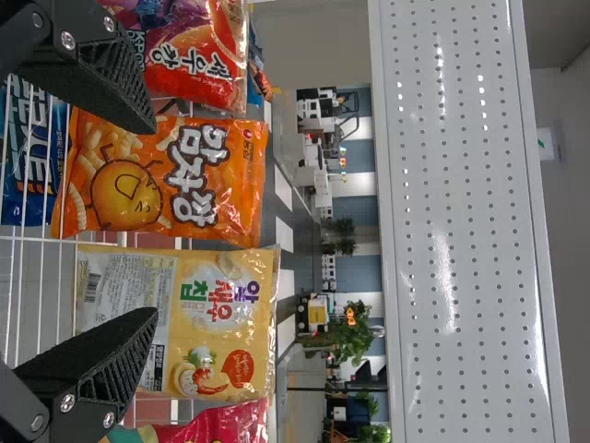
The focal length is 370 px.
Q: Depth to point x=190, y=259, please. Use inches. No need to be exact.
A: 16 in
Q: Depth to point x=293, y=53, please. Use inches. No need to be exact.
A: 86 in
Q: Depth to point x=544, y=389, please. Use inches. No need to be exact.
A: 16 in
